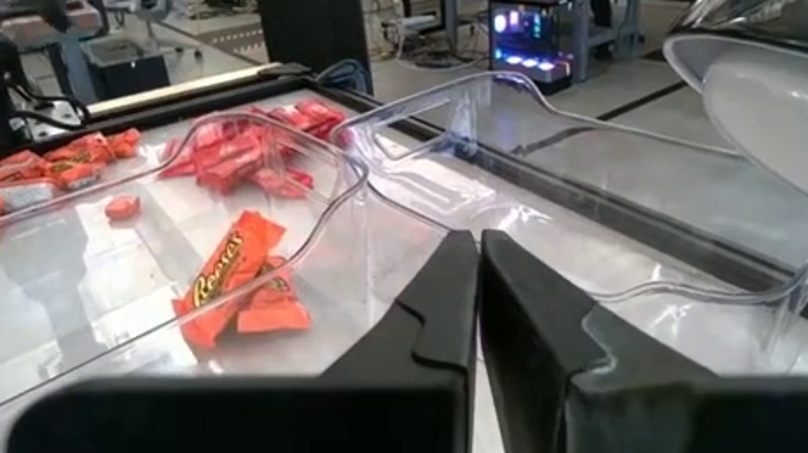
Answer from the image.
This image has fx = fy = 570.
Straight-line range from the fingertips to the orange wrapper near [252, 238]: 270 mm.
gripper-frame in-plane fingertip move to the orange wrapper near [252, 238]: Left by 120 mm; down by 112 mm.
